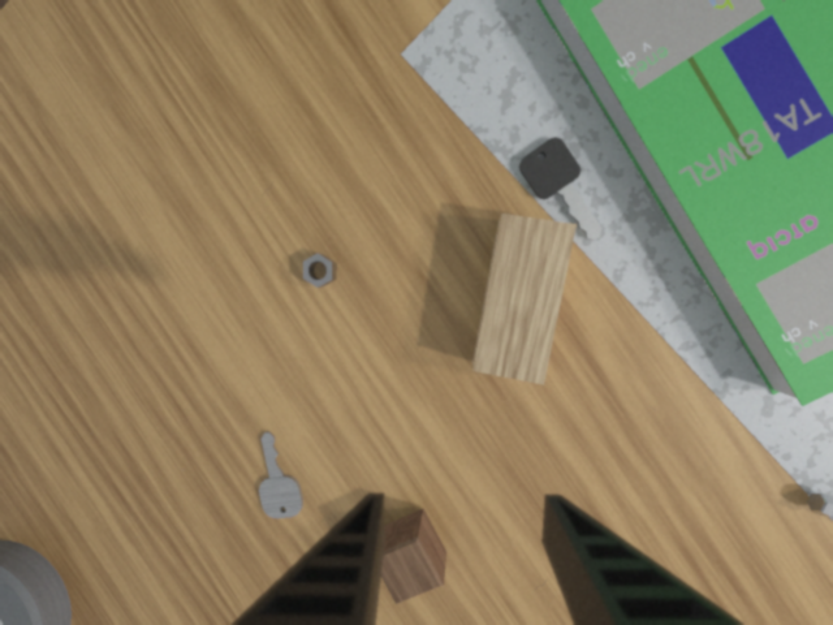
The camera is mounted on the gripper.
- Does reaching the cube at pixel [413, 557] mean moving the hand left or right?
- left
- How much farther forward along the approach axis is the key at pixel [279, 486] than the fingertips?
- 0.138 meters
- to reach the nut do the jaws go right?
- nope
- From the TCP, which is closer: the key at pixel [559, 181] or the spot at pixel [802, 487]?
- the key at pixel [559, 181]
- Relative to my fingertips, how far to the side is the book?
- 0.128 meters to the right
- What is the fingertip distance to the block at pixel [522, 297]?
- 0.123 meters
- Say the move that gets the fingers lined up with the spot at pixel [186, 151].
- 0.143 meters to the left, 0.111 meters up
